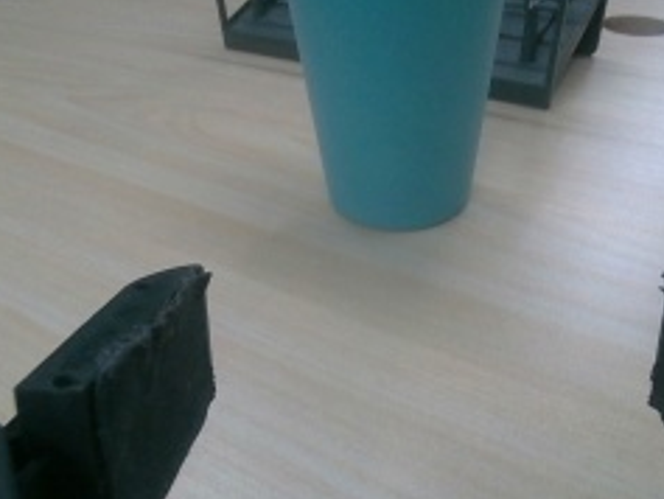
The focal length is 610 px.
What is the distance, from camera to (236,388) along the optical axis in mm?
181

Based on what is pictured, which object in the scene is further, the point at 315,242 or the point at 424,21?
the point at 315,242

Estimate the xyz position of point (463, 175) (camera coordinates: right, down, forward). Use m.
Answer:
(0.051, -0.029, 0.232)

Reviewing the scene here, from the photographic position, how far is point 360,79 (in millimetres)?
198

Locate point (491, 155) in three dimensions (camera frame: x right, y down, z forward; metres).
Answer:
(0.075, -0.044, 0.281)

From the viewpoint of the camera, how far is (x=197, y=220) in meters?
0.256

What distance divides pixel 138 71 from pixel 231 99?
86mm

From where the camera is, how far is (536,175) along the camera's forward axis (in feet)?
0.866

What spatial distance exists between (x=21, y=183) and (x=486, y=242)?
213 millimetres

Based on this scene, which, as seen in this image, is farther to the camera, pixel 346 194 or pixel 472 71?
pixel 346 194

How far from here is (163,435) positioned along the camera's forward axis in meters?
0.080

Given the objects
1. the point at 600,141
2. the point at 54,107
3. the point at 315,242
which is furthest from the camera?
the point at 54,107

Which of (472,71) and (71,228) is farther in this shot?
(71,228)

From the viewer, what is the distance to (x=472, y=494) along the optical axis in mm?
146

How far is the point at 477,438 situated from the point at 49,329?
0.144 m

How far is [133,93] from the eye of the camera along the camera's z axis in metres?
0.371

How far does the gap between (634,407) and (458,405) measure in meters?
0.049

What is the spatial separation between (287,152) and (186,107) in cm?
8.6

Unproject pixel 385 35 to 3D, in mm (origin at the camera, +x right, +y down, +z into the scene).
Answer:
(17, -65, 185)

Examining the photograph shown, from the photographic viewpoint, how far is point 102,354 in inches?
2.78

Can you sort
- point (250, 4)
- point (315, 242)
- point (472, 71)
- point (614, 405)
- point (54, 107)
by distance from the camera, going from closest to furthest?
point (614, 405) < point (472, 71) < point (315, 242) < point (54, 107) < point (250, 4)

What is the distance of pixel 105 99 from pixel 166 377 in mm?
325

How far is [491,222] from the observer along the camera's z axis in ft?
0.781
